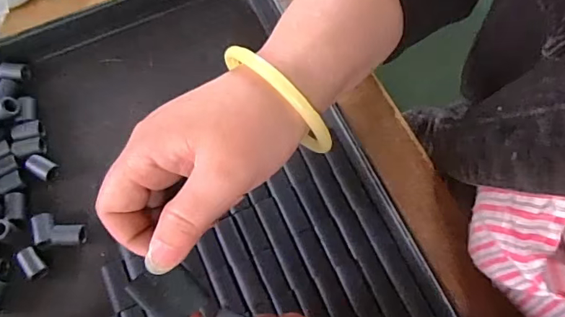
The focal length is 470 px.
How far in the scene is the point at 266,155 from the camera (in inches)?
8.29

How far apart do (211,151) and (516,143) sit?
0.136 metres

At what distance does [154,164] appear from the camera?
0.215 metres

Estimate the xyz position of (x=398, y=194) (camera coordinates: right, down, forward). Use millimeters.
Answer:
(87, 27, 354)

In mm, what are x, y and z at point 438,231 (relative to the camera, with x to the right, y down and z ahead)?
(115, 54, 348)

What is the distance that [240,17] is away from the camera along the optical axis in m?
0.404

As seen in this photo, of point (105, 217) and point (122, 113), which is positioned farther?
point (122, 113)

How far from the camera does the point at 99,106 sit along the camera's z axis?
37.4cm

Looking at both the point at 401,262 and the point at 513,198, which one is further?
the point at 401,262

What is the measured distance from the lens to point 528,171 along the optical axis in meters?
0.207

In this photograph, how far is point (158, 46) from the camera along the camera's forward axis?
39.3 centimetres

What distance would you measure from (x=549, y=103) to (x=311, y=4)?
115 millimetres

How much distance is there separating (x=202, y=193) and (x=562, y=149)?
147mm

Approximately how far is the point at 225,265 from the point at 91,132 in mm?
153

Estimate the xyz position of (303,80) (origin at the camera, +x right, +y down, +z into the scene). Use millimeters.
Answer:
(10, -36, 217)

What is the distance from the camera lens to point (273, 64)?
0.712ft

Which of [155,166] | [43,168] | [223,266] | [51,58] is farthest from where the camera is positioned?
[51,58]

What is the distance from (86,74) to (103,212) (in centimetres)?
20.2

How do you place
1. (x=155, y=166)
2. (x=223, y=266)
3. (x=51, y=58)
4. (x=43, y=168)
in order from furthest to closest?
(x=51, y=58), (x=43, y=168), (x=223, y=266), (x=155, y=166)

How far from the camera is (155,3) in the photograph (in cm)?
39.7

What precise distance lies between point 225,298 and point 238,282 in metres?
0.013

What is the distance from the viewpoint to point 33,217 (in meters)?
0.328

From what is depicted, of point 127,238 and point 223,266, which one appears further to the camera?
point 223,266
